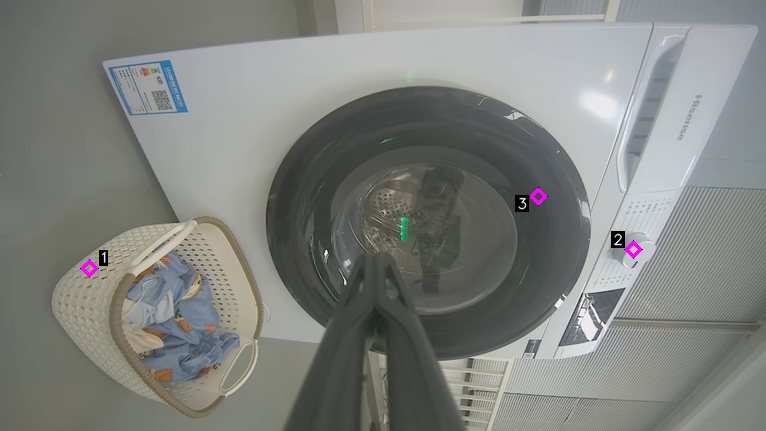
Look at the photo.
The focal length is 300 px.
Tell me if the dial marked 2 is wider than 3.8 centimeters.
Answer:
Yes.
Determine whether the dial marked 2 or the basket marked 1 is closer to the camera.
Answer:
The basket.
